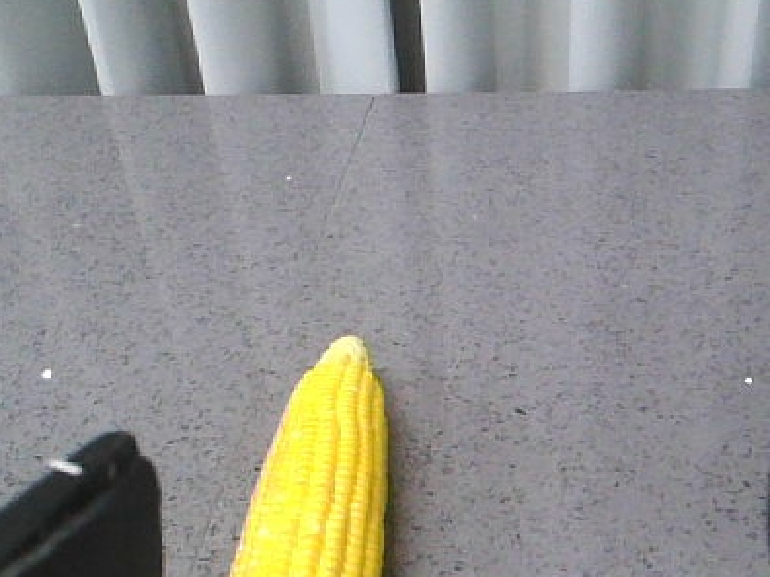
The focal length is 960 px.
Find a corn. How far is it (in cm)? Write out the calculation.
Position in the image: (310, 556)
Endpoints: (244, 525), (384, 535)
Span in pixels = √((384 - 244)² + (535 - 525)²) = 140 px
Physical span ≈ 4.9 cm
Depth = focal length · physical span / span in pixels = 960 · 4.9 / 140 = 33.6 cm
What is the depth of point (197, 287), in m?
0.533
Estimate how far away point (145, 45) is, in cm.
76.8
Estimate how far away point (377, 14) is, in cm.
73.1
